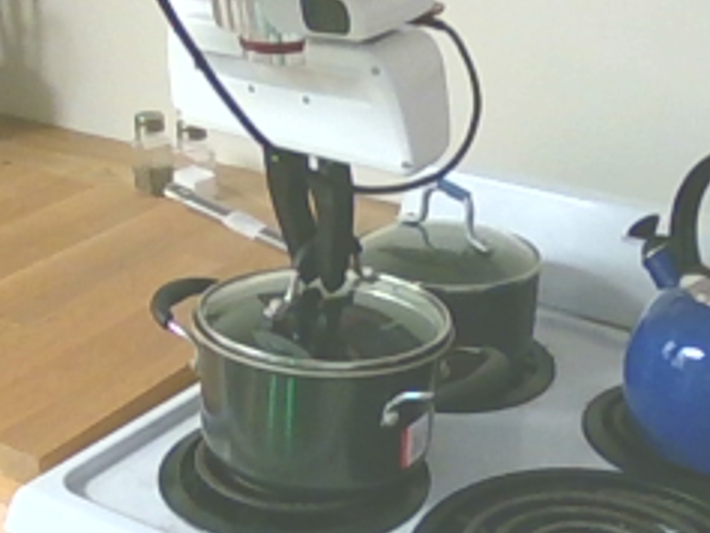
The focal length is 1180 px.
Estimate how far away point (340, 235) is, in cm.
75.0
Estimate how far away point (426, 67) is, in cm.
63.8
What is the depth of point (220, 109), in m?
0.73
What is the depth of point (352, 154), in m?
0.68
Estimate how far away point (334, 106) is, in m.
0.67
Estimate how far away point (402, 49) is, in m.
0.63
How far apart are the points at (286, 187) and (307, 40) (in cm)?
11.7
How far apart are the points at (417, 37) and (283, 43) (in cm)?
7.8
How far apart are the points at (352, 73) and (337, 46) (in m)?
0.02
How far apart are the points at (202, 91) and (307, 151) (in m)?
0.08
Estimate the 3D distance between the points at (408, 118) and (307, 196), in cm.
11.5
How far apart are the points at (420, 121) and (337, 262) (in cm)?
14.2
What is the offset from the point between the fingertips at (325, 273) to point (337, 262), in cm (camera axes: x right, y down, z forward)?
0.8, -0.6, -1.2
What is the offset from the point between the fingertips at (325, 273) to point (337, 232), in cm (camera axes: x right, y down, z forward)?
0.8, -2.4, -2.7
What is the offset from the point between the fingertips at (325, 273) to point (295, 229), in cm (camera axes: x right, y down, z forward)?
-1.9, -2.7, -2.0
